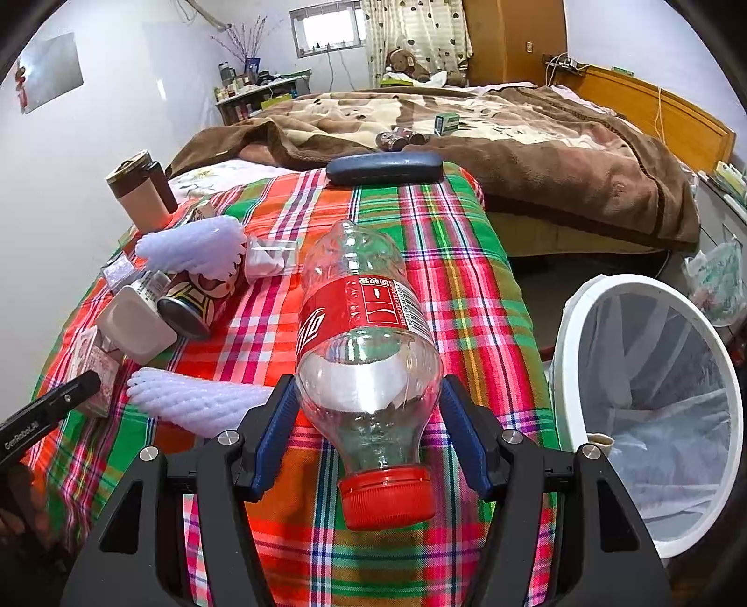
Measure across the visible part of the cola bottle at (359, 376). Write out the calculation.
Actual size ≈ 5.7 cm
Endpoints: (295, 373), (441, 380)
Size in pixels = √((441 - 295)² + (380 - 373)²) = 146 px
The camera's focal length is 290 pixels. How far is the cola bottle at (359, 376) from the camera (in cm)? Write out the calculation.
Distance from the camera = focal length · actual size / size in pixels = 290 · 5.7 / 146 = 11.3 cm
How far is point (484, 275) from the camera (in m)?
0.200
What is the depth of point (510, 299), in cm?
18.6
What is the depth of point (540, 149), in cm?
49.1
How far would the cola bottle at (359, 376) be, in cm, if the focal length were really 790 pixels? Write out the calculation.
Distance from the camera = focal length · actual size / size in pixels = 790 · 5.7 / 146 = 30.8 cm
